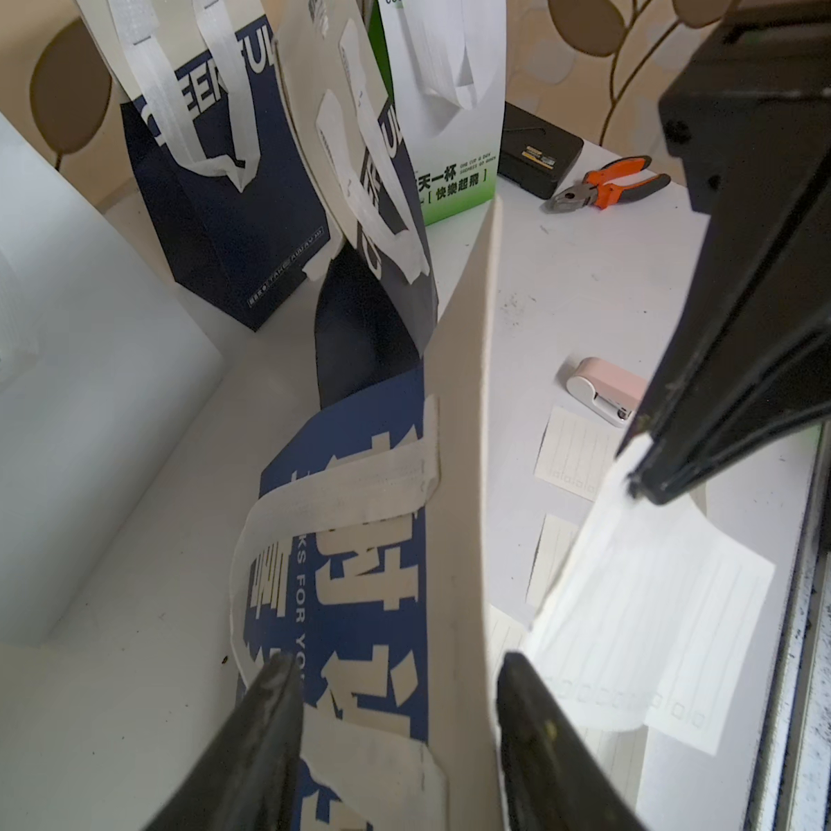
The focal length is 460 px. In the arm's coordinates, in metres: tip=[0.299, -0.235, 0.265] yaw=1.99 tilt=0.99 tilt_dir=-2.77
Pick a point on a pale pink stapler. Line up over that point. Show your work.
Pale pink stapler: pixel (606, 388)
Where the gripper would land: (374, 691)
Gap right in the image ≈ 0.193 m
Gap up in the image ≈ 0.212 m
Image right, in the arm's axes = (cos(yaw), sin(yaw)) = (cos(1.99), sin(1.99)) = (-0.407, 0.913)
Image up, in the arm's axes = (-sin(yaw), cos(yaw)) = (-0.913, -0.407)
Move = gap right × image right + gap up × image up = 0.193 × (-0.407, 0.913) + 0.212 × (-0.913, -0.407) = (-0.272, 0.090) m
Goal = tip + move = (0.299, -0.235) + (-0.272, 0.090) = (0.027, -0.145) m
Length of the move = √((-0.272)² + 0.090²) = 0.287 m
Lined up before the move (within 0.02 m)? 0.287 ≥ 0.02, so no
